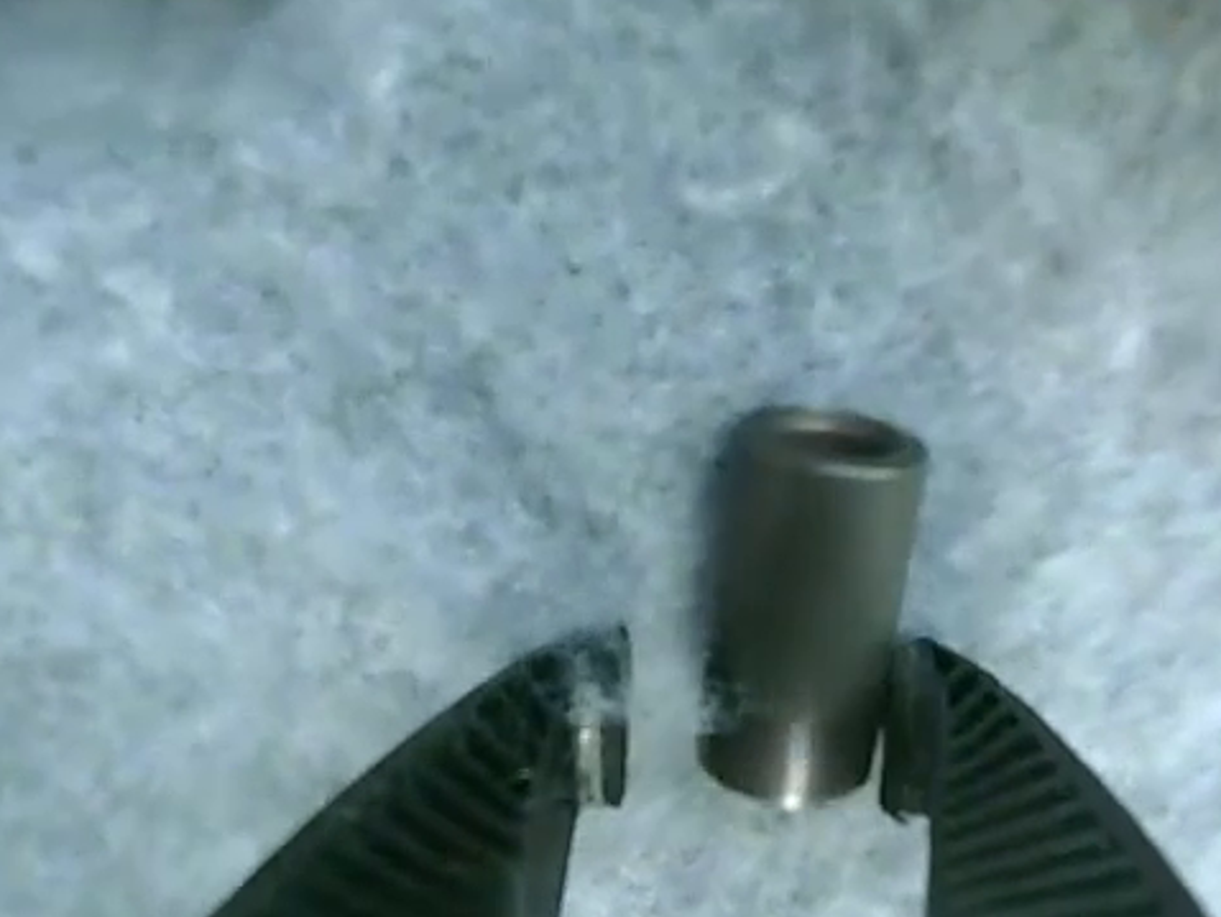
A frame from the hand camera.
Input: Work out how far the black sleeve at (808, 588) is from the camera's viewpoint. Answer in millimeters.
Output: 104
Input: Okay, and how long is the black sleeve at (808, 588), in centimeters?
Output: 4
